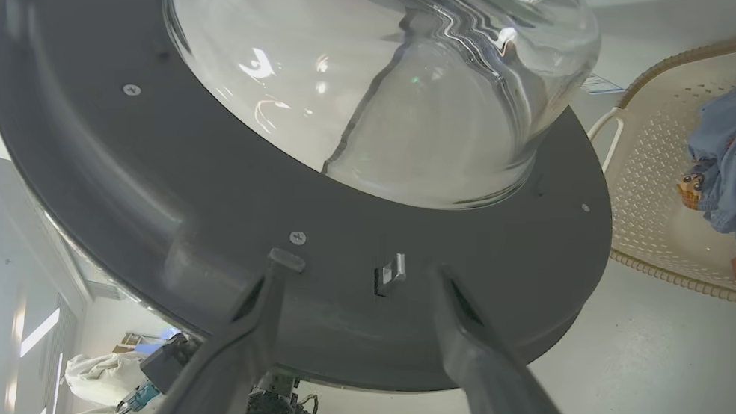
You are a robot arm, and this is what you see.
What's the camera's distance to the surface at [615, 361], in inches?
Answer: 19.8 in
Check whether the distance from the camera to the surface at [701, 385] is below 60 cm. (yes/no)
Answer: yes
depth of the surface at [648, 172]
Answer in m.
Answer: 0.464 m
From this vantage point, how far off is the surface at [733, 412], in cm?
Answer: 37.9 cm
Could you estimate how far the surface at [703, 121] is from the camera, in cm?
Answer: 39.5 cm
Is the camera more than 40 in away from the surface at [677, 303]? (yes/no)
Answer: no
